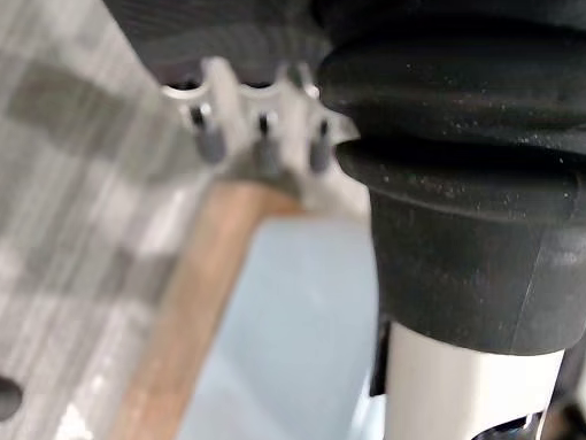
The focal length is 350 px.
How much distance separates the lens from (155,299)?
1.899 feet

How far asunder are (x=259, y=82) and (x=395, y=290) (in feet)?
0.259

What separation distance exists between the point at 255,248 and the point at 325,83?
41.1cm

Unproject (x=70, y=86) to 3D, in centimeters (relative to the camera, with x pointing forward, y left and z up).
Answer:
(48.2, 30.9, 18.5)

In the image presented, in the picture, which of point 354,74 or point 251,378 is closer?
point 354,74

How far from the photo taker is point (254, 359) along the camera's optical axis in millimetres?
393

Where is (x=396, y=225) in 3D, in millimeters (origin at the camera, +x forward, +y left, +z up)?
(64, -19, -1)

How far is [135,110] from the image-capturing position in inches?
20.97

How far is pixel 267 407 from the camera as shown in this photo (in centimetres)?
34.7

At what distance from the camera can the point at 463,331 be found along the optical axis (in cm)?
6.1

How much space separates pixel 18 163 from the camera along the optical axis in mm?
455

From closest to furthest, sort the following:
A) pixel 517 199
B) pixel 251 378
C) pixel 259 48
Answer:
pixel 517 199
pixel 259 48
pixel 251 378

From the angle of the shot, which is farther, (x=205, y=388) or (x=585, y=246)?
(x=205, y=388)

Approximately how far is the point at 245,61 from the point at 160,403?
53.4 cm

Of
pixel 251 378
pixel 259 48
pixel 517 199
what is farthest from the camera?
pixel 251 378

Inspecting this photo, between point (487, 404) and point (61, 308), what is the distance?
0.588m

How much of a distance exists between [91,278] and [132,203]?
13.1cm

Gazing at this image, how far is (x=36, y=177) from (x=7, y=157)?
0.126 feet

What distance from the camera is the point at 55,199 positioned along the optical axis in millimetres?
482

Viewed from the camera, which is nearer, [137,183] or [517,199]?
[517,199]

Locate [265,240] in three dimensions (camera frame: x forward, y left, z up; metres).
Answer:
(0.467, 0.036, -0.028)

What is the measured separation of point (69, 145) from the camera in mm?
487

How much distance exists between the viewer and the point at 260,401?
14.07 inches
